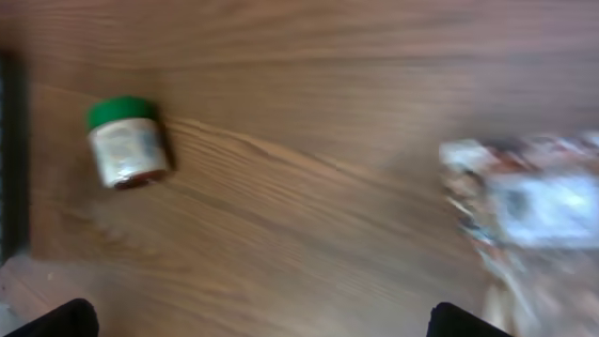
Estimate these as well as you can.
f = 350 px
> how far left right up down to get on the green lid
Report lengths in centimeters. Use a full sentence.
The horizontal and vertical correction to target the green lid is 14.4 centimetres left and 0.3 centimetres up.
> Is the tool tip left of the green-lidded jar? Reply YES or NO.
NO.
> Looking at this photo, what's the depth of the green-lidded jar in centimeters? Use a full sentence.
Looking through the camera, the green-lidded jar is about 34.1 centimetres away.
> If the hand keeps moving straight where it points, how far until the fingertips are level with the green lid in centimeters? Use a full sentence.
Along the tool axis, the green lid sits beyond the tool tip by 28.1 centimetres.
